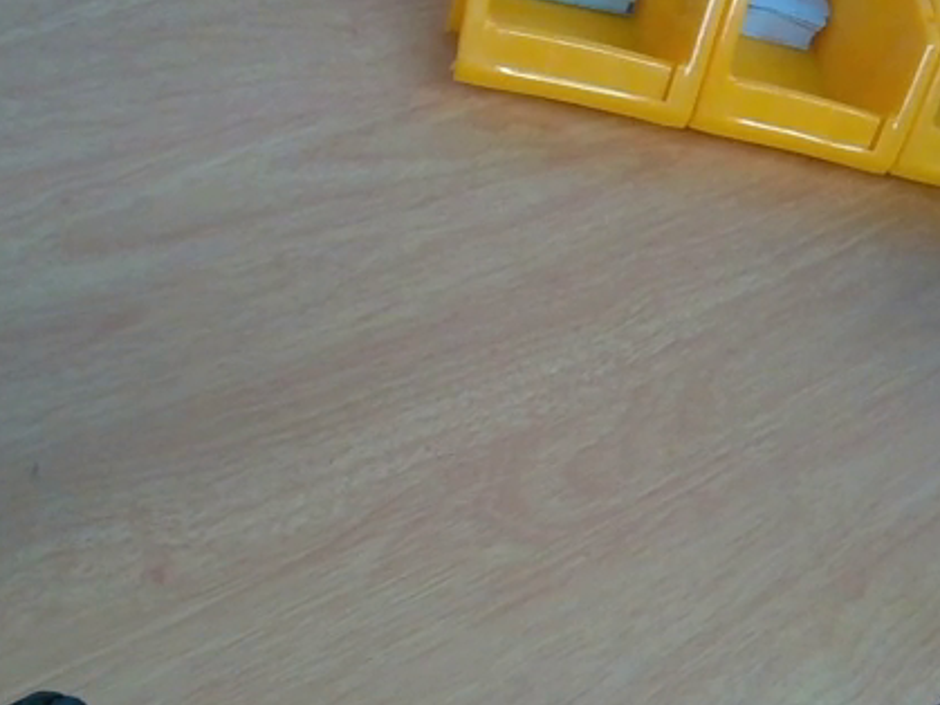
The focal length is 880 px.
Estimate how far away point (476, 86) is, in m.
0.442
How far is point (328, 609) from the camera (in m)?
0.321
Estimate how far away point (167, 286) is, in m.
0.352
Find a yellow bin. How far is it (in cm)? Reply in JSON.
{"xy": [640, 63], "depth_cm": 41.9}
